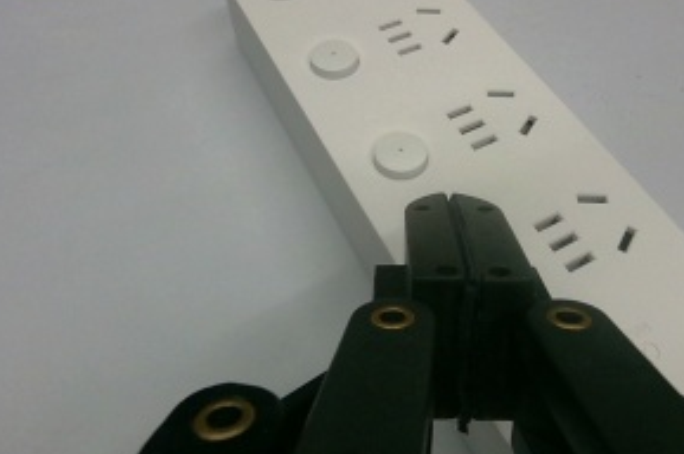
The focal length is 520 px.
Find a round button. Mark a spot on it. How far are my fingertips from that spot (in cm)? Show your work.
Where the fingertips would meet: at (457, 271), depth ≈ 11.2 cm
Round button: at (401, 154), depth ≈ 13.9 cm
Ahead = object depth - fingertip depth = 13.9 - 11.2 = 2.7 cm
Right of the fingertips ≈ -1.3 cm
Down from the fingertips ≈ -3.1 cm
Distance = √(ahead² + right² + down²) = √(2.7² + (-1.3)² + (-3.1)²) = 4.3 cm
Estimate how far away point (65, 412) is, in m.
0.136
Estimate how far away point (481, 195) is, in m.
0.135
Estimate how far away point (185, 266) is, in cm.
15.8
